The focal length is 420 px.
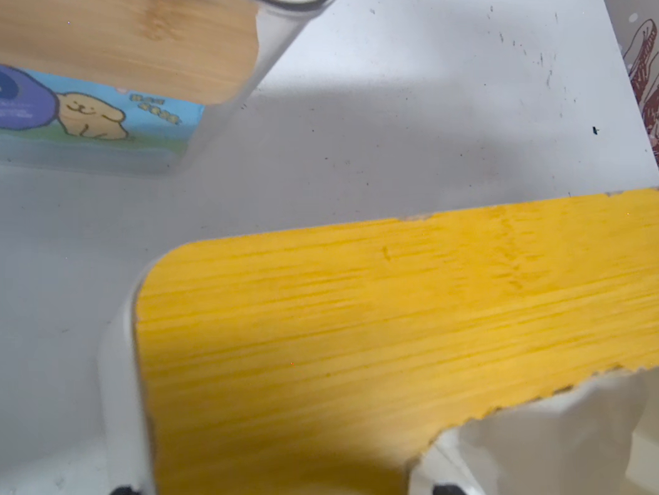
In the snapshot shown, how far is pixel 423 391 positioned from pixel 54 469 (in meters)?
0.129

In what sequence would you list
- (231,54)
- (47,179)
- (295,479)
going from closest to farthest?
(295,479), (231,54), (47,179)

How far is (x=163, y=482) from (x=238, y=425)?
0.053 feet

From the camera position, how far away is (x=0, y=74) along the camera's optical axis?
0.357 ft

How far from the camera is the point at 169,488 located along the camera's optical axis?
2.89 inches

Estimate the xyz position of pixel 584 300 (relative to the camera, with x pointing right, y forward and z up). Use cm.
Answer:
(6.6, 11.7, -1.3)

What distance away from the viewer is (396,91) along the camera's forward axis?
0.286m

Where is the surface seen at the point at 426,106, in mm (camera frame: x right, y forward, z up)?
(65, 301, 90)

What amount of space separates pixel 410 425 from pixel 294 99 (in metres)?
0.184

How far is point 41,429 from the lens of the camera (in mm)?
135

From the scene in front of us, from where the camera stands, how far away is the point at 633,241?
0.126 meters

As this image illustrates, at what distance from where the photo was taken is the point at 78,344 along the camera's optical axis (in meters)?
0.147

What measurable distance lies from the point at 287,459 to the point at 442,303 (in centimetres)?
4.8

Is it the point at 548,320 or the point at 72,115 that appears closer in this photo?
the point at 548,320

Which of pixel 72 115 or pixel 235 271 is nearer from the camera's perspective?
pixel 235 271

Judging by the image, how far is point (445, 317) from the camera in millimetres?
101

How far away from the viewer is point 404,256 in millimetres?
100

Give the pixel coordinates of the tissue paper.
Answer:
(557,457)
